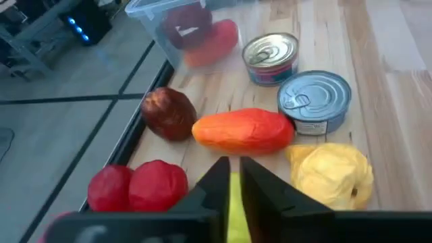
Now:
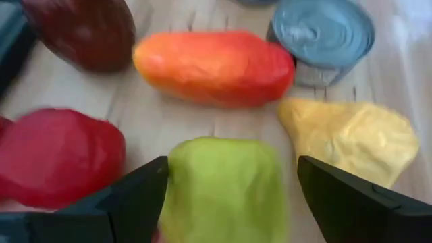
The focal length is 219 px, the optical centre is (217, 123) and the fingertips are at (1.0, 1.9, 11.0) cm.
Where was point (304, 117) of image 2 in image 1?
[295, 156]
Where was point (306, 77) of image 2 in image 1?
[303, 129]
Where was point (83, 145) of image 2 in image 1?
[166, 178]
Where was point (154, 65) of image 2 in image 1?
[203, 134]
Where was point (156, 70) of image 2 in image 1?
[204, 137]
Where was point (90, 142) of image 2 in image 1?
[169, 176]
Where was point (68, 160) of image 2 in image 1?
[160, 185]
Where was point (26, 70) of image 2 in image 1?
[140, 142]
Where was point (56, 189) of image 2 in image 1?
[157, 199]
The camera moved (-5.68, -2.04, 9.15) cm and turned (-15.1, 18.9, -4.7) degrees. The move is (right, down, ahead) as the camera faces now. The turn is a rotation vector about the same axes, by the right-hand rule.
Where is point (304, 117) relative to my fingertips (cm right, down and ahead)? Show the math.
In image 1: (295, 156)
Lens distortion: small
Without the rotation = (295, 156) rotated by (15.1, -18.9, 4.7) degrees = (219, 100)
Disparity in x = 219 − 304 = -85 px
Pixels from centre = 219 − 217 = 2 px
Depth = (focal length × move right − pixels from centre × move ahead) / disparity = (219 × (-5.68) − 2 × 9.15) / (-85) = (-1243.92 − 18.3) / (-85) = -1262.22 / (-85) = 14.8 cm
Right of the camera = (x − centre x) × depth / focal length = (304 − 217) × 14.8 / 219 = 5.9 cm
Down from the camera = (y − centre y) × depth / focal length = (117 − 123) × 14.8 / 219 = -0.4 cm
Offset = (right, down, depth) − fingertips = (5.9, -0.4, 14.8) − (1.0, 1.9, 11.0) = (4.9, -2.3, 3.8) cm
Between the fingers? no
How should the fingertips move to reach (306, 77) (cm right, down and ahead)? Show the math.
In image 1: (303, 129)
Lens distortion: small
Without the rotation = (303, 129) rotated by (15.1, -18.9, 4.7) degrees = (229, 75)
Disparity in x = 229 − 306 = -77 px
Pixels from centre = 229 − 217 = 12 px
Depth = (focal length × move right − pixels from centre × move ahead) / disparity = (219 × (-5.68) − 12 × 9.15) / (-77) = (-1243.92 − 109.8) / (-77) = -1353.72 / (-77) = 17.6 cm
Right of the camera = (x − centre x) × depth / focal length = (306 − 217) × 17.6 / 219 = 7.2 cm
Down from the camera = (y − centre y) × depth / focal length = (77 − 123) × 17.6 / 219 = -3.7 cm
Offset = (right, down, depth) − fingertips = (7.2, -3.7, 17.6) − (1.0, 1.9, 11.0) = (6.2, -5.6, 6.6) cm
Between the fingers? no
